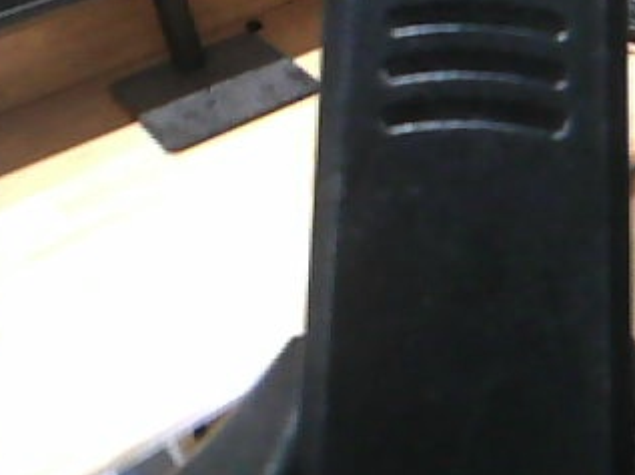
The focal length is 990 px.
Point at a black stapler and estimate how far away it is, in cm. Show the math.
Position in the image: (465, 219)
Opposite edges: (309, 301), (629, 301)
Size in the image = 629 - 309 = 320 px
Real size ≈ 3.2 cm
Depth = focal length × real size / size in the image = 990 × 3.2 / 320 = 9.9 cm
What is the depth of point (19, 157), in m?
0.941
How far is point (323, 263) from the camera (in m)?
0.097
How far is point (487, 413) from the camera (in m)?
0.094
